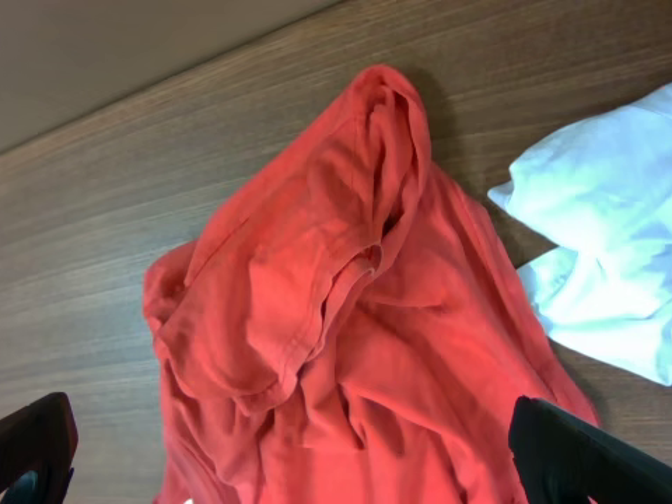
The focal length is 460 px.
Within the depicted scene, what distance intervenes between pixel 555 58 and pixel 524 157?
0.069 metres

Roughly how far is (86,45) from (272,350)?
0.251 metres

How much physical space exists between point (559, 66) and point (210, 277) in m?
0.251

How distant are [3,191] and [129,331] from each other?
22.0cm

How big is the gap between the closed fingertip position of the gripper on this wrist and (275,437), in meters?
0.238

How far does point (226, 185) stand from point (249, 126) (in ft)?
0.161

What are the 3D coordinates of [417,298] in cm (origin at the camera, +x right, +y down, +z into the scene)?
(5.0, 2.9, 28.6)

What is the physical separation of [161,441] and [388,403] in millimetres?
203

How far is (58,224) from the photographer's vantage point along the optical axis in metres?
0.413

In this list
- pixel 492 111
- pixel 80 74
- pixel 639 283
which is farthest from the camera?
pixel 80 74

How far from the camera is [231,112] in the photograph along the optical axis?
352 mm

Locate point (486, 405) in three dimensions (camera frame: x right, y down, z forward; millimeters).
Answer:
(89, 91, 276)

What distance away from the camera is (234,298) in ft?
0.966

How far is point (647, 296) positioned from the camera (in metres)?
0.250

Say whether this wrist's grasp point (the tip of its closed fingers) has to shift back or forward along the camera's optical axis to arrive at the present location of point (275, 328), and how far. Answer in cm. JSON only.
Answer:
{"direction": "forward", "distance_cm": 18.9}

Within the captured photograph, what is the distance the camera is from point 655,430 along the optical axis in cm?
25.6

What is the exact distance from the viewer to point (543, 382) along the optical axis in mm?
264

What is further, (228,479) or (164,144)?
(164,144)

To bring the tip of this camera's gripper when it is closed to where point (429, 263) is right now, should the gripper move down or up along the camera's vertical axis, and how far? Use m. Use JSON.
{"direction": "up", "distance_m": 0.027}

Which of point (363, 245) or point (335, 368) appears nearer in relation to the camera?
point (363, 245)

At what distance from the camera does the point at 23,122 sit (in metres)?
0.397

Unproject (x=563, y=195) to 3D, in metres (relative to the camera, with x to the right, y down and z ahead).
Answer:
(0.122, -0.031, 0.254)

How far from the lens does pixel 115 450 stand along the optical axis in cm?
37.9

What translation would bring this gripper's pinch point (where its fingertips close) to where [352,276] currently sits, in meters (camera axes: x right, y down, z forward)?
(0.016, -0.021, 0.166)

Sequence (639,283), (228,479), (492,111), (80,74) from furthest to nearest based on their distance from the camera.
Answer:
(80,74) → (228,479) → (492,111) → (639,283)

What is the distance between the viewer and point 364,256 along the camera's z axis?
0.265 m

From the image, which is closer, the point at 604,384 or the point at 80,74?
the point at 604,384
